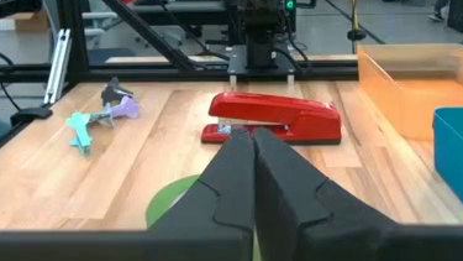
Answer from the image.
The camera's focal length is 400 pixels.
Q1. To line up the gripper with the red stapler at x=306, y=119, which way, right or left, should the gripper be moved in the camera's view?
A. right B. left
A1. A. right

Q2. Sweeping left in the camera image, does the gripper travel toward or away from the red stapler at x=306, y=119?
A. away from B. toward
A2. A. away from

